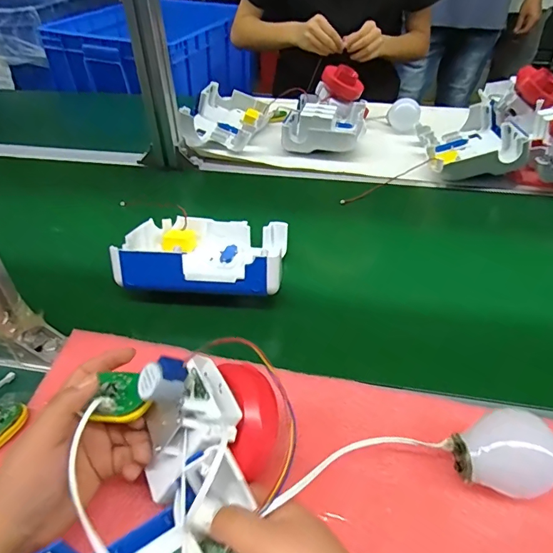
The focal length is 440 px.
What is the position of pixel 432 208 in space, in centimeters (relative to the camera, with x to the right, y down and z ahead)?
(32.3, -14.2, 91.7)

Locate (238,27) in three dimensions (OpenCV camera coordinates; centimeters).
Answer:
(-9.5, -61.3, 109.0)

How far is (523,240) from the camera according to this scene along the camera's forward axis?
2.924 feet

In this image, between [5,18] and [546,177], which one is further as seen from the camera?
[5,18]

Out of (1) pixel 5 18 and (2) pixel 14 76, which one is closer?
(1) pixel 5 18

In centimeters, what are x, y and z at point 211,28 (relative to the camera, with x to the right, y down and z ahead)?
(-16.7, -63.9, 114.2)

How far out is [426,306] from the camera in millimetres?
984

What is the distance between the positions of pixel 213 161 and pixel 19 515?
63.2cm

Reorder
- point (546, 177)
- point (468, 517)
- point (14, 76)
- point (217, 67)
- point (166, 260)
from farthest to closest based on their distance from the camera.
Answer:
point (14, 76) → point (217, 67) → point (546, 177) → point (166, 260) → point (468, 517)

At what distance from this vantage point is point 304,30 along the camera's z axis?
0.969 m

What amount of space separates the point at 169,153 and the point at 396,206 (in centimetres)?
46.8

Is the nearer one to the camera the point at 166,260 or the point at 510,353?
the point at 166,260

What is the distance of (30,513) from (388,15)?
119.5 centimetres

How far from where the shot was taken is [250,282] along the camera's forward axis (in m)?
0.465

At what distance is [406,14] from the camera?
1119 mm

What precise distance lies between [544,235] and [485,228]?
0.348 feet

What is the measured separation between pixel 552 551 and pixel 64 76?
1.278 metres

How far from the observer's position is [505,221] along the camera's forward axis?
0.887 metres

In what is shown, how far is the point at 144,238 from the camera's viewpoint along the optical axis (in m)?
0.551

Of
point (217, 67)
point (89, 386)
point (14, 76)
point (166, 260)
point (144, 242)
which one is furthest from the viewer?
point (14, 76)

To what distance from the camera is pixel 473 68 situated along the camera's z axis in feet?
5.230

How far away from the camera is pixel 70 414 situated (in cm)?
27.4

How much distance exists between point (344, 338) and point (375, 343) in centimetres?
7.1
